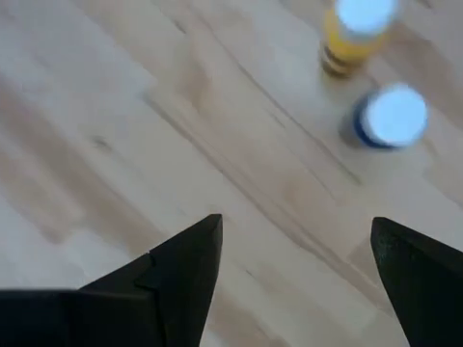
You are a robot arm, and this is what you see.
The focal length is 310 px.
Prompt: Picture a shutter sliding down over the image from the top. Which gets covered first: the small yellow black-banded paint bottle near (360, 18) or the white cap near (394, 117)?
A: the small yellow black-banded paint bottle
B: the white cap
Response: A

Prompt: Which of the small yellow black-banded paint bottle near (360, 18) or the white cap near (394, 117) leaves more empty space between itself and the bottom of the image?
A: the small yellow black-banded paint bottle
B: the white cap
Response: A

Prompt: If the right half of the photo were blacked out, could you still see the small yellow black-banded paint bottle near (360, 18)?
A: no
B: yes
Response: A

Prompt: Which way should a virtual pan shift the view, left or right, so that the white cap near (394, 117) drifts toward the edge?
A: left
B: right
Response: A

